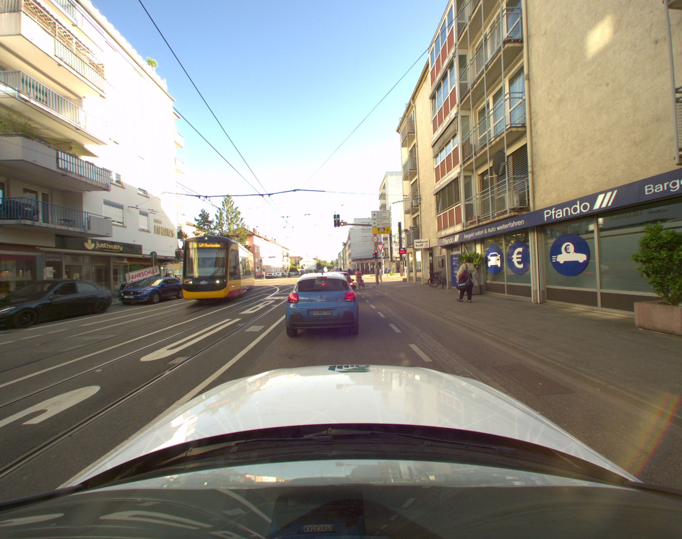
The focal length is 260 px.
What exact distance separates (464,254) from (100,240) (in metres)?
21.5

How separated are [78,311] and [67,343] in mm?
6949

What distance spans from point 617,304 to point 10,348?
47.0 ft

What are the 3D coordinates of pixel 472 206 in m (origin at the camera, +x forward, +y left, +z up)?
(10.95, -5.43, 2.61)

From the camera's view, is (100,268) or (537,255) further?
(100,268)

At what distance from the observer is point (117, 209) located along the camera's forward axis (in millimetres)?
17717

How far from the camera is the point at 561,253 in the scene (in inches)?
294

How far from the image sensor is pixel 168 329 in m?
7.19

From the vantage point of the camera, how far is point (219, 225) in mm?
60986

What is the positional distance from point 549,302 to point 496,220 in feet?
10.6

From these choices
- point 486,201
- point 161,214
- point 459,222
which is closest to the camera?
point 486,201

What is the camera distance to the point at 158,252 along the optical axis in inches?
852

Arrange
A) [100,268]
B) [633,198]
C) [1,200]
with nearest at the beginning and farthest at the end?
[633,198], [1,200], [100,268]

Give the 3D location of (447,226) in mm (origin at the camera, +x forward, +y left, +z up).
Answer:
(13204, -5289, 2123)

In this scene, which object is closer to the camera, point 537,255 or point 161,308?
point 537,255

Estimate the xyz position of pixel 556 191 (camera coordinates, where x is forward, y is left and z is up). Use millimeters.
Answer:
(7435, -6154, 2208)

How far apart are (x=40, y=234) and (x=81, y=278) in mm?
6667

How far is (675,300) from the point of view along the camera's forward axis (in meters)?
4.61

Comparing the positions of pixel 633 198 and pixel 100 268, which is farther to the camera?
pixel 100 268

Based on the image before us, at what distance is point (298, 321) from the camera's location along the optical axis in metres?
5.58

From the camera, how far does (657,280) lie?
458cm

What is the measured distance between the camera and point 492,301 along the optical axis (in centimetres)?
912

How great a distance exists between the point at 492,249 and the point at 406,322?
19.7 ft
